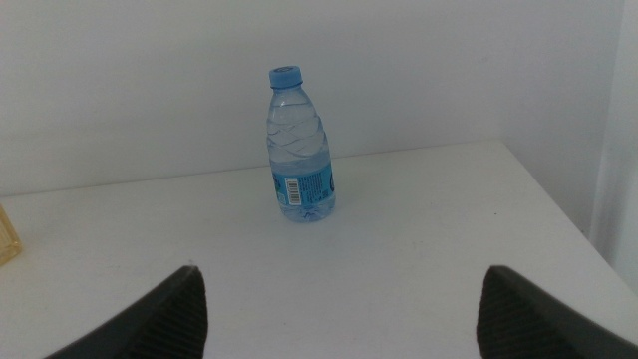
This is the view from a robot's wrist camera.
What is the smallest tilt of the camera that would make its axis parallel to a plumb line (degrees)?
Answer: 64°.
